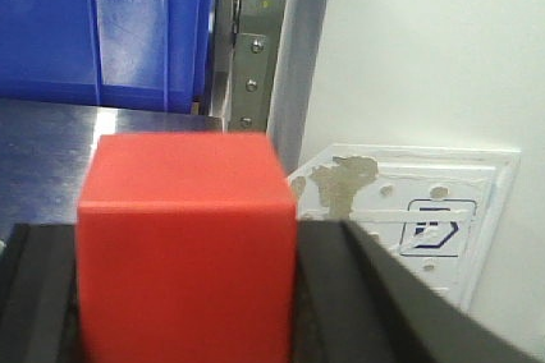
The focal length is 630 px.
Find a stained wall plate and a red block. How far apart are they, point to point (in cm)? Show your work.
Stained wall plate: pixel (415, 217), depth: about 87.2 cm
Red block: pixel (187, 261), depth: about 10.0 cm
Gap in the image plane: about 34.8 cm
Depth gap = 87.2 - 10.0 = 77.2 cm
Distance = sqrt(gap in the image plane^2 + depth gap^2) = sqrt(34.8^2 + 77.2^2) = 84.7 cm
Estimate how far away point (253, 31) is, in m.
0.689
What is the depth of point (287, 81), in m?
0.901
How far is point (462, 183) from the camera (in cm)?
85.2
